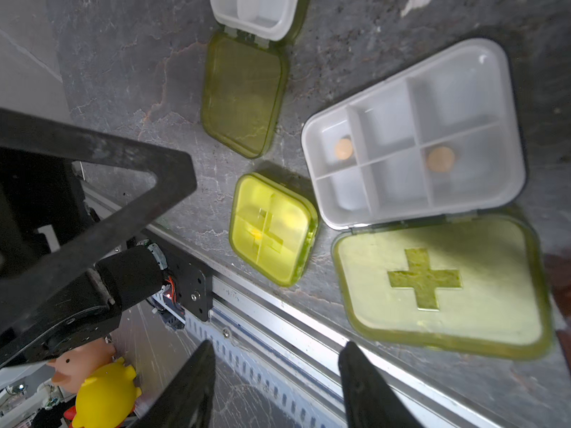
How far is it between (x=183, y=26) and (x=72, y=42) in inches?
9.20

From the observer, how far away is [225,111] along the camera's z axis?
19.6 centimetres

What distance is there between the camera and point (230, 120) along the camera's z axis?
0.196 m

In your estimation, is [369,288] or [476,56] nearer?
[476,56]

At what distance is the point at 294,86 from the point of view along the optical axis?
0.158m

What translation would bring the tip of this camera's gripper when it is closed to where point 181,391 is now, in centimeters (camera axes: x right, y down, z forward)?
(-2.6, -0.7, -3.2)

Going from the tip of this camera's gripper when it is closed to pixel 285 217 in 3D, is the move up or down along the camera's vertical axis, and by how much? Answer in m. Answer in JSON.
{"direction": "up", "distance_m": 0.049}

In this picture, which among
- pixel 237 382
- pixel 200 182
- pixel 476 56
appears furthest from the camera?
pixel 237 382

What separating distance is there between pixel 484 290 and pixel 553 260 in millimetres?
30

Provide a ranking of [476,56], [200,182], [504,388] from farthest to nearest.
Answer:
1. [200,182]
2. [504,388]
3. [476,56]

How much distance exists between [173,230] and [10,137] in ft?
0.777

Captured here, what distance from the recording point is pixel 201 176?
23.6 cm

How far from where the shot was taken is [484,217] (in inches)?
4.81

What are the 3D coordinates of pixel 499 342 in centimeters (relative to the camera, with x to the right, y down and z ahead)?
(11.3, 6.3, 12.9)

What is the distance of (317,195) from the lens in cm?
15.1

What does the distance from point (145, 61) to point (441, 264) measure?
30.2cm

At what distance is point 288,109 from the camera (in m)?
0.165

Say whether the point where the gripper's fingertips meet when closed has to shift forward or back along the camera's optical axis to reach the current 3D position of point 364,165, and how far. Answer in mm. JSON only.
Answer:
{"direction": "forward", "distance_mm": 34}

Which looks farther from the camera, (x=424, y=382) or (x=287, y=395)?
(x=287, y=395)

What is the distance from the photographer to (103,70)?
287mm

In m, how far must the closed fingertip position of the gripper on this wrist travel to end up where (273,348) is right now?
0.164

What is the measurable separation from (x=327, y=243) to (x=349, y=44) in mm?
116

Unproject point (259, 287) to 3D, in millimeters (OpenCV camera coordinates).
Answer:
(-26, 65, 230)

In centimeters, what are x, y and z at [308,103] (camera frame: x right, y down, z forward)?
(1.5, -6.7, 15.7)

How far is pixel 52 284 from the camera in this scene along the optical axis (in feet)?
0.254

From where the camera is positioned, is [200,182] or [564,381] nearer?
[564,381]
